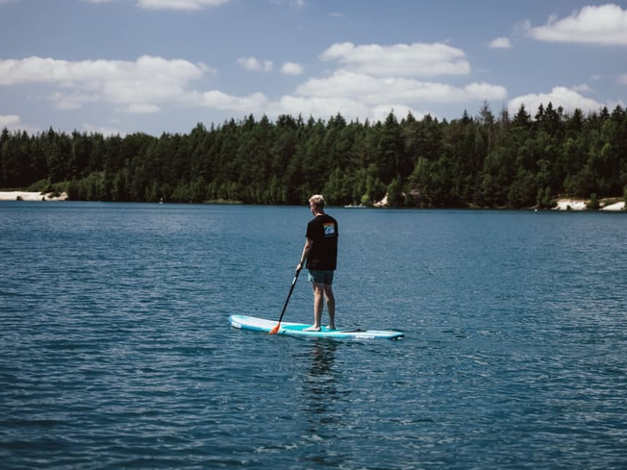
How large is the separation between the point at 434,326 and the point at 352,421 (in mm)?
10615

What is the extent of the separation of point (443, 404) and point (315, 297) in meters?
7.10

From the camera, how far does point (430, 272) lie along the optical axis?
4158cm

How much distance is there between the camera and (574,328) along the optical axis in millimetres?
23339

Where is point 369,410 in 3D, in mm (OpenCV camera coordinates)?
(1048, 3278, 13910)

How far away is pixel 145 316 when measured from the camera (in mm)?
24569

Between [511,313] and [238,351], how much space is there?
37.9ft

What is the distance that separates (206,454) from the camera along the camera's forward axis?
11.4 metres

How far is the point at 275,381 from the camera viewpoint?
52.6 feet

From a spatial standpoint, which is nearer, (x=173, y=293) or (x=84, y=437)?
(x=84, y=437)

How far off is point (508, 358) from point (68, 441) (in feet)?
36.3

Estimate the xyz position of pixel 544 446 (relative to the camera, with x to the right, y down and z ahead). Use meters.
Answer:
(3.72, 3.40, 11.98)

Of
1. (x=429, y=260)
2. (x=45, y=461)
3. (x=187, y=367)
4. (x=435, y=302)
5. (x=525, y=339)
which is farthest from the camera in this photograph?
(x=429, y=260)

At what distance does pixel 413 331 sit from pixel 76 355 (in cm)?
973

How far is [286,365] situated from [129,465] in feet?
22.9

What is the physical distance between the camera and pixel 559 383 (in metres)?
16.0

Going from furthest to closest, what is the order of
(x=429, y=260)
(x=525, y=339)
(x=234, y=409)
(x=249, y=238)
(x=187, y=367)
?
(x=249, y=238), (x=429, y=260), (x=525, y=339), (x=187, y=367), (x=234, y=409)

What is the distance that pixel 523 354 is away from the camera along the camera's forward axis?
19.2 meters

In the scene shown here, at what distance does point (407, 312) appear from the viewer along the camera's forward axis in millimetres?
26258

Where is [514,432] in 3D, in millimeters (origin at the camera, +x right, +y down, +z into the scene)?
(3414, 3357, 12686)

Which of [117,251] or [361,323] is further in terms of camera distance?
[117,251]

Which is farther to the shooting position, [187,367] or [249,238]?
[249,238]

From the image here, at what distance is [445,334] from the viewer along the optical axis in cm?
2191
